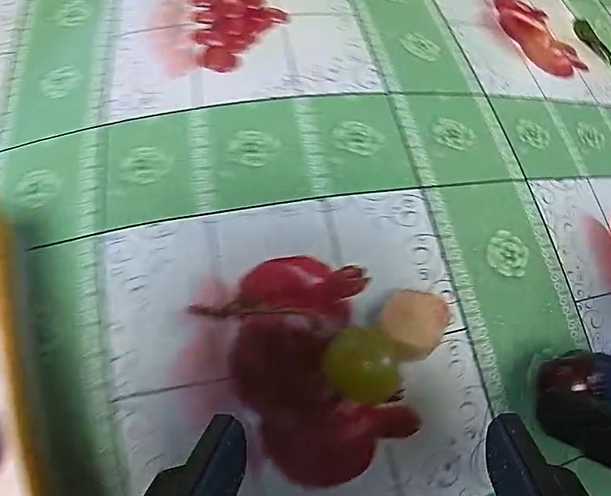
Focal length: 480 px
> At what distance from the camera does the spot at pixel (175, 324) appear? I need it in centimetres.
17.3 centimetres from the camera.
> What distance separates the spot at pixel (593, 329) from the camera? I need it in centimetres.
Looks like 19.4 centimetres.
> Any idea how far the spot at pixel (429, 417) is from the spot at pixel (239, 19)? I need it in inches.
Looks like 8.9 inches.
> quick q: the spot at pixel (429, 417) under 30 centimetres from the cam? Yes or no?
Yes.
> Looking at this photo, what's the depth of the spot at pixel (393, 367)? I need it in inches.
6.2 inches or so.
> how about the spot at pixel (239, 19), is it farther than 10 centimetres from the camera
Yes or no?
Yes.
